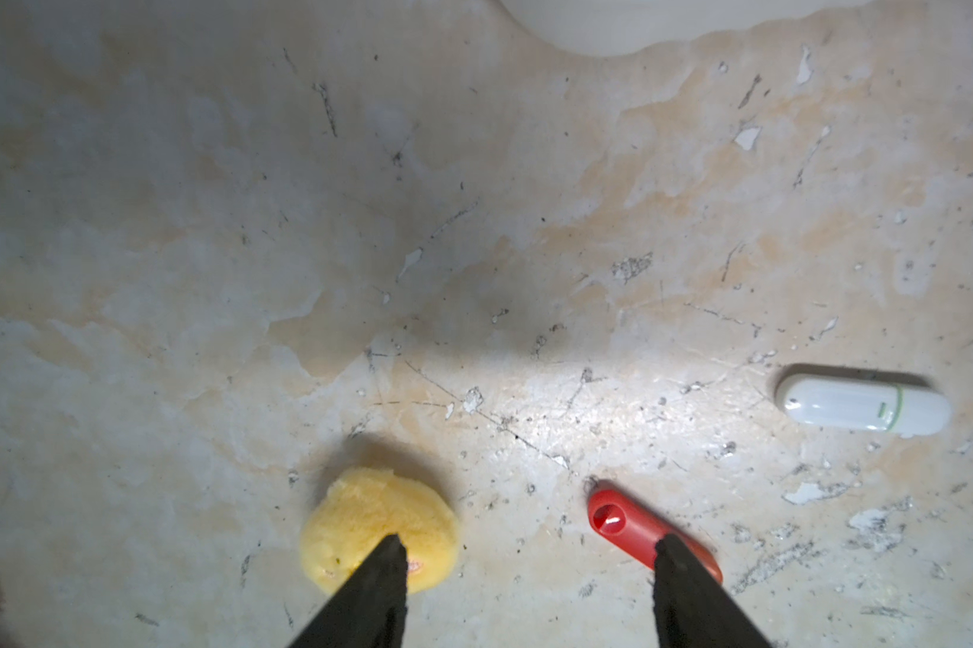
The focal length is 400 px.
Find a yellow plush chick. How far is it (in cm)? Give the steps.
Location: (375, 505)
Opposite edges: (302, 530), (457, 529)
Apparent span = √((457 − 302)² + (530 − 529)²) = 155 px
Physical span ≈ 5.8 cm
Distance from the camera = focal length × physical span ÷ apparent span = 400 × 5.8 ÷ 155 = 15.0 cm
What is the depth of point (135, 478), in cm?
17.5
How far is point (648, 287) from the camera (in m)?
0.144
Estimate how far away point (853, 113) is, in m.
0.127
